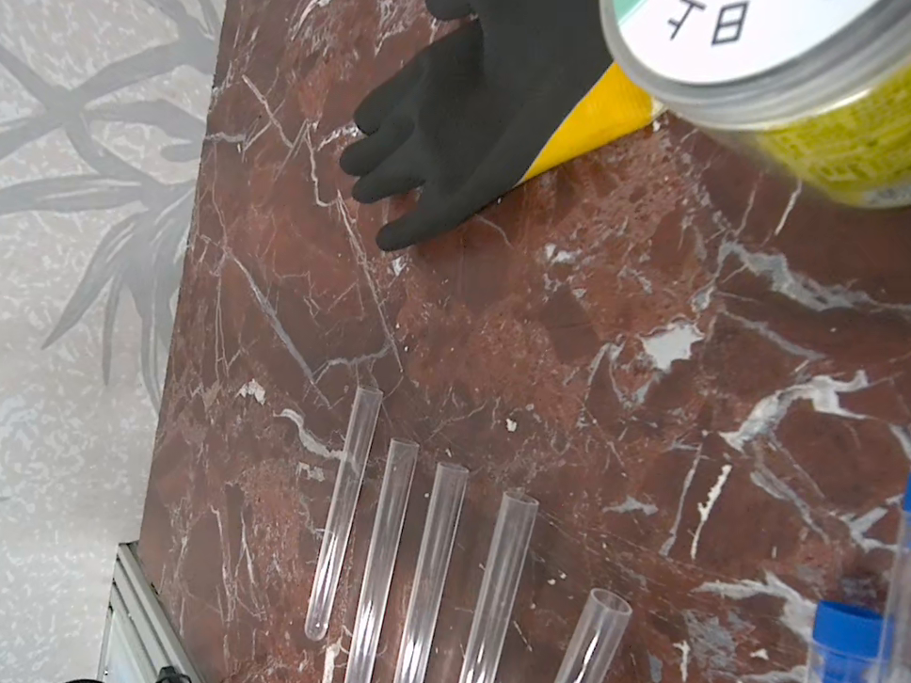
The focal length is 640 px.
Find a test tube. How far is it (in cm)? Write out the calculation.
Location: (365, 407)
Opposite edges: (312, 638), (370, 387)
Size in pixels = √((370 - 312)² + (638 - 387)²) = 258 px
Actual size ≈ 15.3 cm
Distance = focal length · actual size / size in pixels = 640 · 15.3 / 258 = 38.0 cm
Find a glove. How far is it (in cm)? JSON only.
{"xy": [516, 94], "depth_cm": 27.2}
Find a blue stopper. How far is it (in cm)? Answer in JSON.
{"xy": [849, 631], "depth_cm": 16.9}
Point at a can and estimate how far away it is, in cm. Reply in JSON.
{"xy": [868, 7], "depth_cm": 11.3}
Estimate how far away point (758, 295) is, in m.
0.205
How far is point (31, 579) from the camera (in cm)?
71.5
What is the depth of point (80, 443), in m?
0.703
